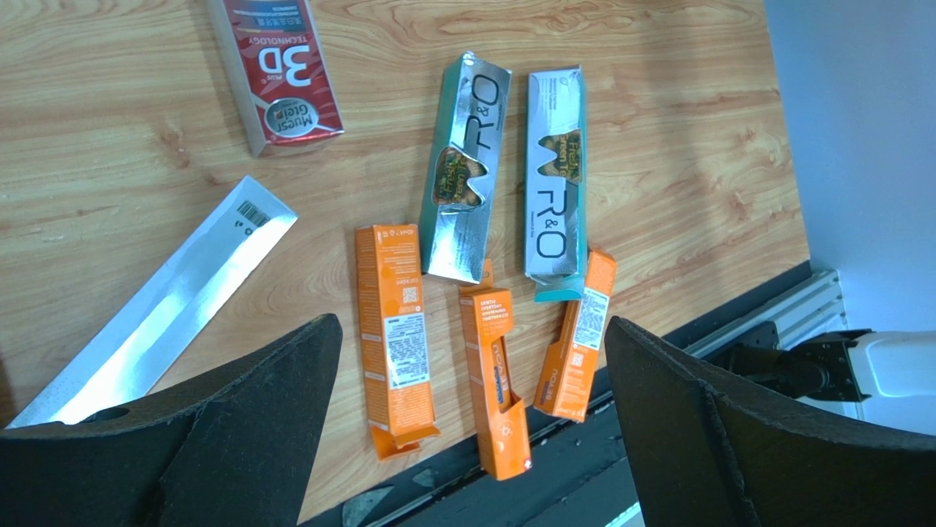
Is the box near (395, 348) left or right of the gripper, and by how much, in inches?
Something like 2 in to the left.

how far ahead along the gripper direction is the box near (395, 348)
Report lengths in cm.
About 10 cm.

